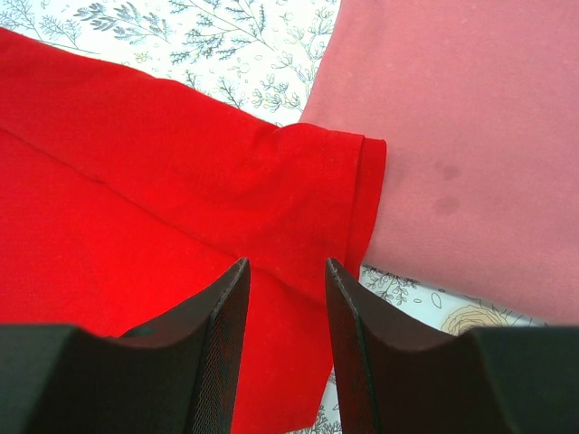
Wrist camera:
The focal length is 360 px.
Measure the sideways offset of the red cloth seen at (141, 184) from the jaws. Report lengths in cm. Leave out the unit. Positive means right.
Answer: -11.2
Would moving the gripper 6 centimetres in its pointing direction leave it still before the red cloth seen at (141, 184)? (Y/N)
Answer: Y.
